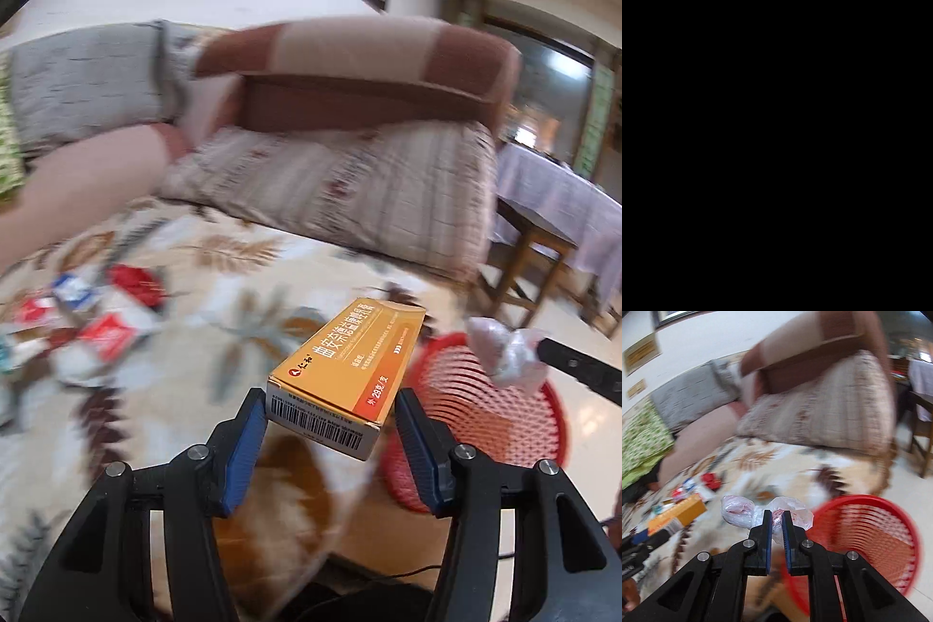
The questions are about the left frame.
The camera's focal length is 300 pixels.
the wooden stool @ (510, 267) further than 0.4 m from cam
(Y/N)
Y
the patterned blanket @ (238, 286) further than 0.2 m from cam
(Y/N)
Y
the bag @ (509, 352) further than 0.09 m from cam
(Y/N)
Y
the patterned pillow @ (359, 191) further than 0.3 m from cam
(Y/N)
Y
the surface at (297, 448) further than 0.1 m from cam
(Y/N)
Y
